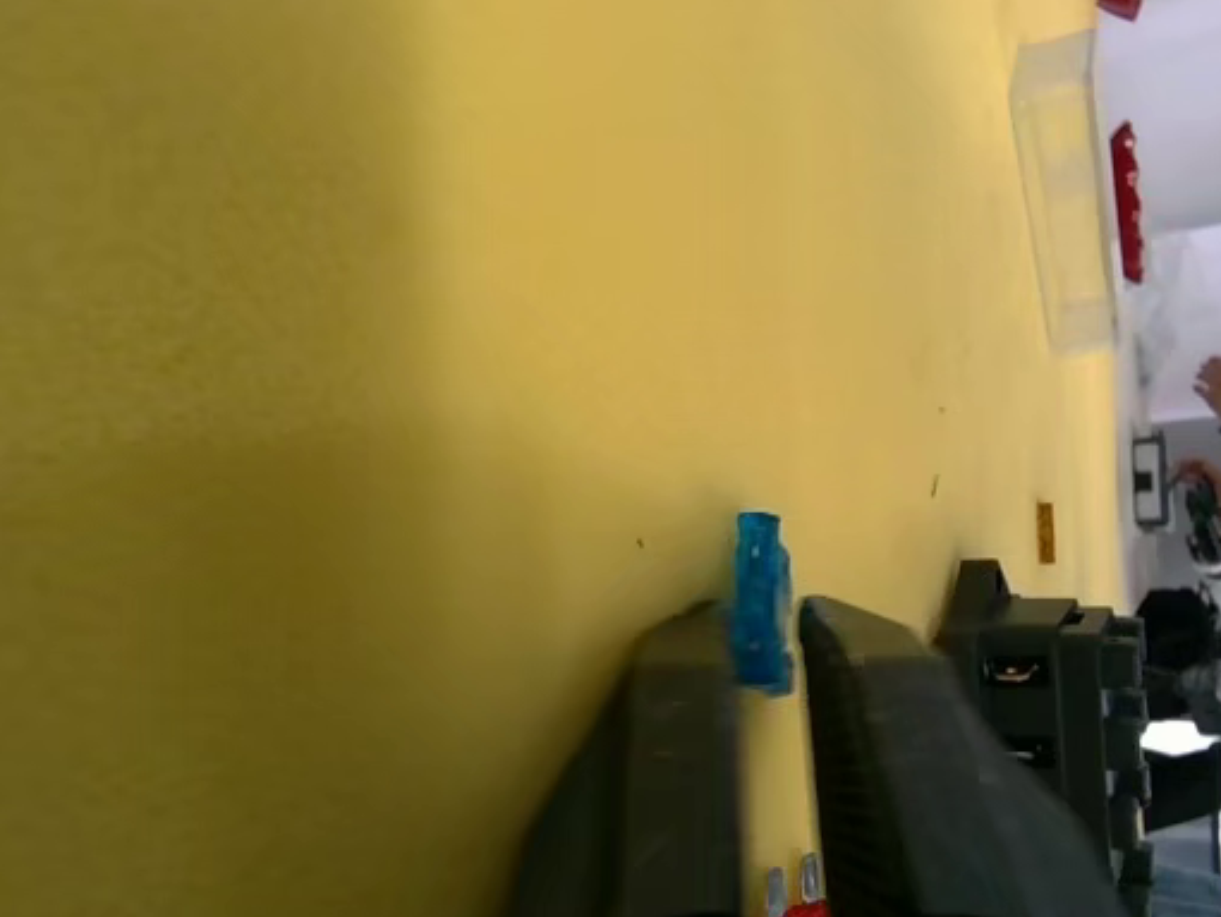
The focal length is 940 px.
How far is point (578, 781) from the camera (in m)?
0.072
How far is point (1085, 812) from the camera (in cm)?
18.5
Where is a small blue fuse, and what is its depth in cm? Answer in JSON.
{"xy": [762, 604], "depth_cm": 9.7}
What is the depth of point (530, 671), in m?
0.077
